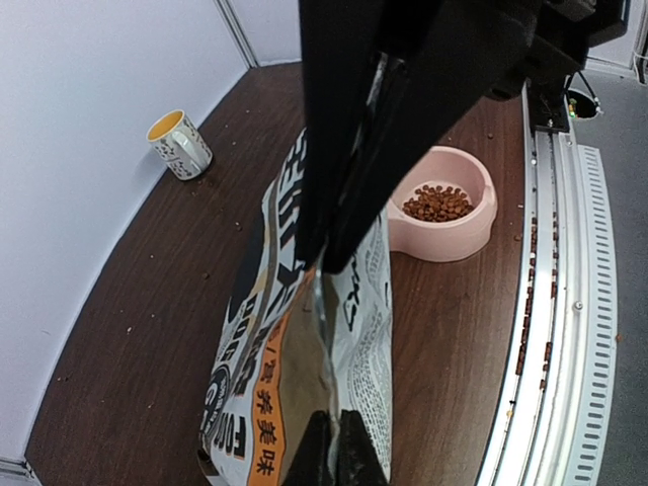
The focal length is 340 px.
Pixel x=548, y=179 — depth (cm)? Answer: It's 41.3 cm away.
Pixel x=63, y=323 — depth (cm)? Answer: It's 52.6 cm away.
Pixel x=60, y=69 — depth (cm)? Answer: It's 42.9 cm away.
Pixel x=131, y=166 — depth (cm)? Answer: It's 63.3 cm away.
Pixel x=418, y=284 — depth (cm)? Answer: It's 39.2 cm away.
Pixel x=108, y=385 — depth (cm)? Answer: It's 43.3 cm away.
